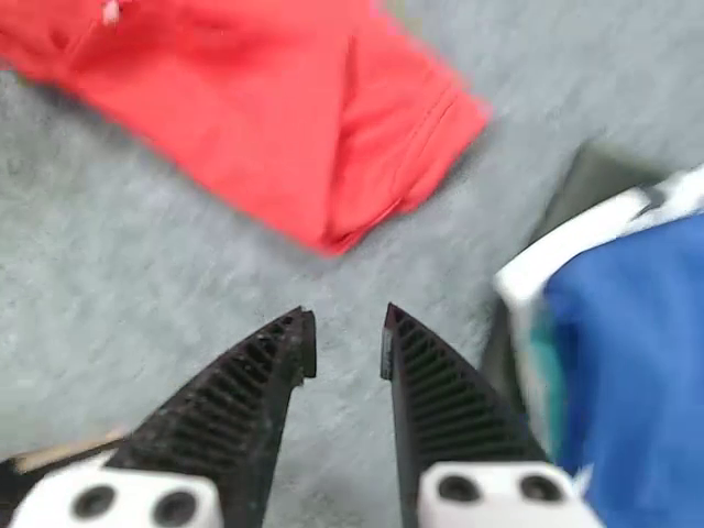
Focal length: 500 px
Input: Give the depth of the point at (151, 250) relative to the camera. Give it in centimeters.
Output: 25.8 centimeters
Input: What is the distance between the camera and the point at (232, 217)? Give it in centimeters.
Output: 25.9 centimeters
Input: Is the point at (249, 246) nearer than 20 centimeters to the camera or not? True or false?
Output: False
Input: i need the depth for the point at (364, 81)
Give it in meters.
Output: 0.237 meters
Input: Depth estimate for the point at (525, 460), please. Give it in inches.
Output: 3.3 inches
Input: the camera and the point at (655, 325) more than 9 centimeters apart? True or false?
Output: True
